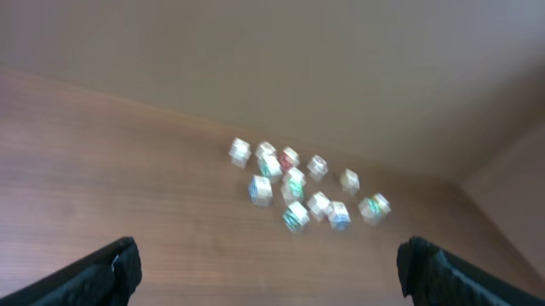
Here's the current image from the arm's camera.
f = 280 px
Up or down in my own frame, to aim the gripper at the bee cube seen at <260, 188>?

down

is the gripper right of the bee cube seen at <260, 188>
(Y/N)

Y

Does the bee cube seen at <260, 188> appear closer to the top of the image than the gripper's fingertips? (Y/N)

Y

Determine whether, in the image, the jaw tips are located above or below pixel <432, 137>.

below

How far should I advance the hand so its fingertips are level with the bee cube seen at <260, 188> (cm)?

35.7 cm

